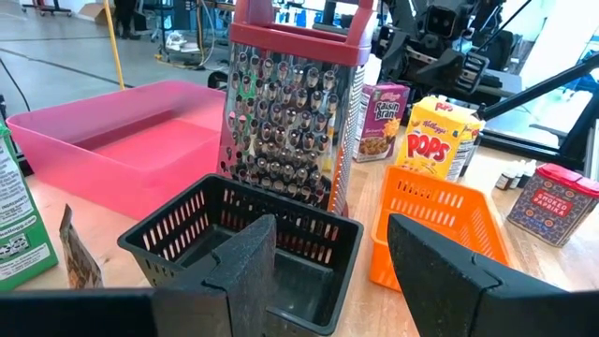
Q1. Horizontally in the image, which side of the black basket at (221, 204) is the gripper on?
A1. Right

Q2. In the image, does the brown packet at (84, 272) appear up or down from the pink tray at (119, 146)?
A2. Down

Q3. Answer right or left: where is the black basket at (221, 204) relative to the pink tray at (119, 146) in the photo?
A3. Right

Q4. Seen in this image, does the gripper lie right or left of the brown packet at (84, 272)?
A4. Right

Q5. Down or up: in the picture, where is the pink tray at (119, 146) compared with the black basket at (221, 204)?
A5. Up

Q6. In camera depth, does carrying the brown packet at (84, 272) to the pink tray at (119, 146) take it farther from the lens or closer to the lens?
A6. Farther

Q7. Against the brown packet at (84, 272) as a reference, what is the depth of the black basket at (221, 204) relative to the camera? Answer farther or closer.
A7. Farther

